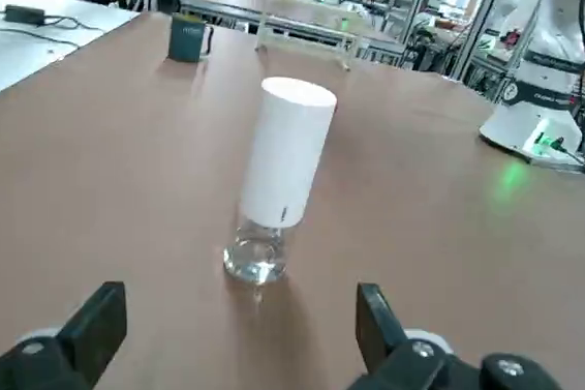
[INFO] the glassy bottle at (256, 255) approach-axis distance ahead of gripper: 19 cm
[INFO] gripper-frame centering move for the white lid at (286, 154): 2 cm to the right / 3 cm up
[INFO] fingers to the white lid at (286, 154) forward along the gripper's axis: 16 cm
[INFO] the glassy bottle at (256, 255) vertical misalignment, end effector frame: 6 cm down
